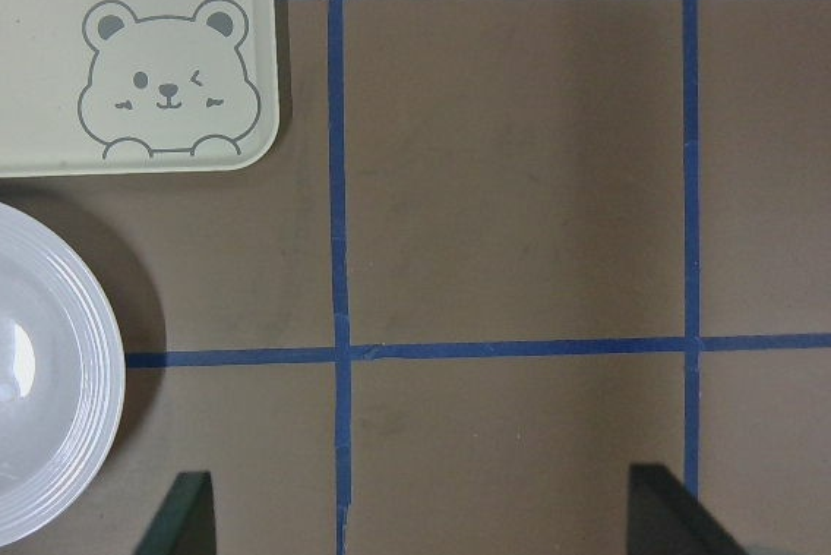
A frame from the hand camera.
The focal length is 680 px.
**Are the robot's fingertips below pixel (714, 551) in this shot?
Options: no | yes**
no

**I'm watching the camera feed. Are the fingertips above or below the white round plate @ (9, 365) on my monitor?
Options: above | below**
below

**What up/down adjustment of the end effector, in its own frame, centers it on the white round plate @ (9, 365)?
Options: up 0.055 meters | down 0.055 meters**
down 0.055 meters

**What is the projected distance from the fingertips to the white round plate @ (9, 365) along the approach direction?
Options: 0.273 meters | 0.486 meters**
0.273 meters

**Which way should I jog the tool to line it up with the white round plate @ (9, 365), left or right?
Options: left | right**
left

